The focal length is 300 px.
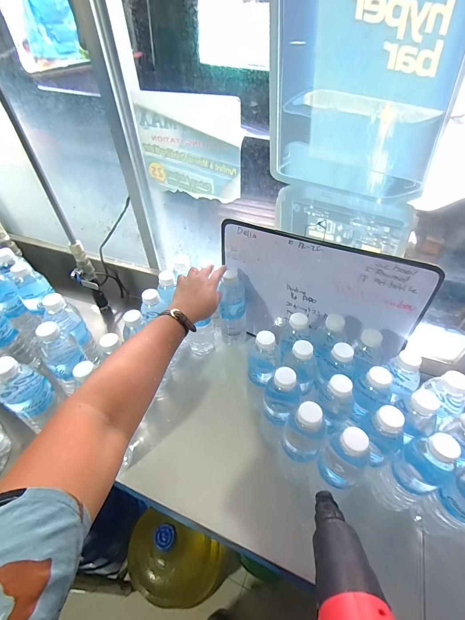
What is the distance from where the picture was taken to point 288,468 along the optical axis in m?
0.529

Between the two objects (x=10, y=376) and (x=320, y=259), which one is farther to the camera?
(x=320, y=259)

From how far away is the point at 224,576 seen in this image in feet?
3.337

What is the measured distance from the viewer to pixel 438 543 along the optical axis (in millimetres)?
453

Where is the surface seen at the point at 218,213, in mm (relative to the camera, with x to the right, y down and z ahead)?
(-28, -193, 597)

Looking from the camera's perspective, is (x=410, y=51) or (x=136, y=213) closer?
(x=410, y=51)

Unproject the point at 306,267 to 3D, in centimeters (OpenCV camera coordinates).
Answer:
(14.0, -8.0, 56.1)

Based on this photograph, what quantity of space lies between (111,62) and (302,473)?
0.755 metres

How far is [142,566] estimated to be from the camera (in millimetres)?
802

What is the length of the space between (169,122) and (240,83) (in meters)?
0.146

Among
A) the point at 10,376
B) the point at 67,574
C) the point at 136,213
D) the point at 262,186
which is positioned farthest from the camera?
the point at 136,213

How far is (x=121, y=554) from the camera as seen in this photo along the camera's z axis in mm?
929

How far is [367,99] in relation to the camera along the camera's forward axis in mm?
392

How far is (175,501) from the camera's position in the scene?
0.536 meters

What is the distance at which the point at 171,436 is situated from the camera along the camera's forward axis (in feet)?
1.965

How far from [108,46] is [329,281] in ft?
1.737

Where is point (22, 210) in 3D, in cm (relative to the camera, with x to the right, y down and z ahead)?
(-74.5, -35.2, 106.0)

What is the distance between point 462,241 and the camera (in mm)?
1651

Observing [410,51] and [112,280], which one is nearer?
[410,51]

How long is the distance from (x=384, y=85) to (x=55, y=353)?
0.673 metres

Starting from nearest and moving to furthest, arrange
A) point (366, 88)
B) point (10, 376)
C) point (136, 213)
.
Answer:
1. point (366, 88)
2. point (10, 376)
3. point (136, 213)

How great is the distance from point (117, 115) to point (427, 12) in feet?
1.515

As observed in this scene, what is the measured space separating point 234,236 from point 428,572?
2.050 feet
